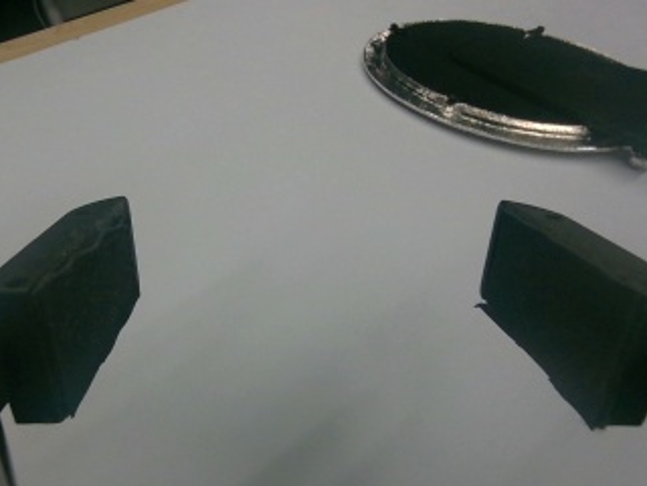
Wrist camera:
Q1. Is the spot at x=43, y=49 or is the spot at x=466, y=256 the farther one from the camera?
A1. The spot at x=43, y=49.

Q2. Give me the range from the camera to the oval tray at x=498, y=116.
A2. About 9.5 inches.

Q3. depth from camera for the spot at x=278, y=219
A3. About 8.1 inches.

Q4. Give me the depth of the spot at x=71, y=146.
A4. About 9.8 inches.

Q5. Which is more close to camera, the spot at x=524, y=274 or the spot at x=338, y=126?
A5. The spot at x=524, y=274.

Q6. Given 18 inches, is the spot at x=542, y=197 nearer the camera than that? Answer yes or no.
A6. Yes.

